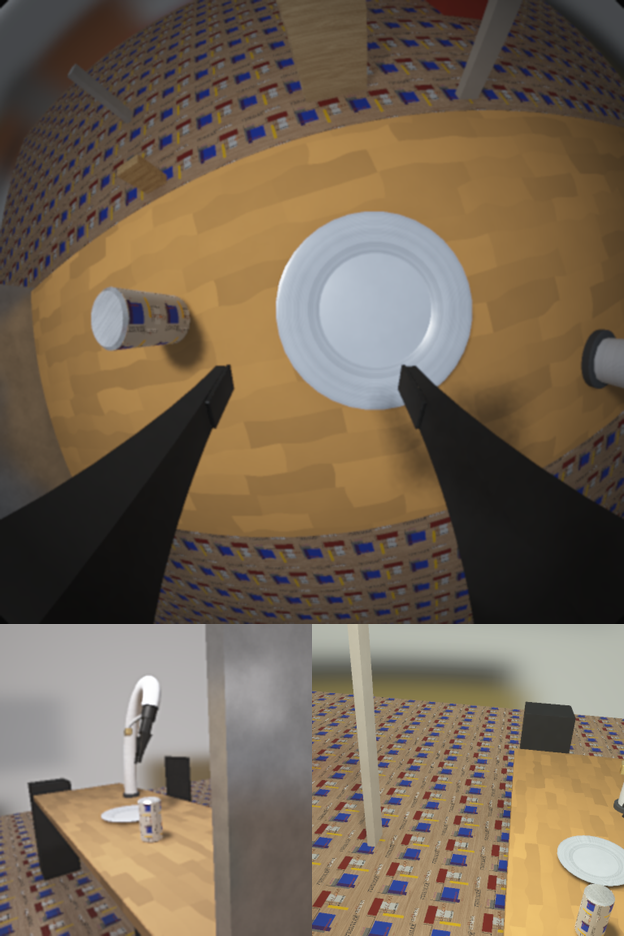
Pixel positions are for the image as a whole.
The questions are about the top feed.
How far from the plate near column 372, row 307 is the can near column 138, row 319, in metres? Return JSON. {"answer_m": 0.252}
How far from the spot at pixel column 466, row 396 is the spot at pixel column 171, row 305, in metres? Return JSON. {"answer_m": 0.375}
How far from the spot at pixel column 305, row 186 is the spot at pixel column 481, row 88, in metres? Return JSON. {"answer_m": 1.700}
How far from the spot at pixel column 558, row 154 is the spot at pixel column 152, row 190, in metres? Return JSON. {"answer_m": 1.875}
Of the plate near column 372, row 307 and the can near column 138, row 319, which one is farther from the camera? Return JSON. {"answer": "plate"}
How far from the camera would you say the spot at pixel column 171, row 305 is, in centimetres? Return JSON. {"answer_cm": 30.0}
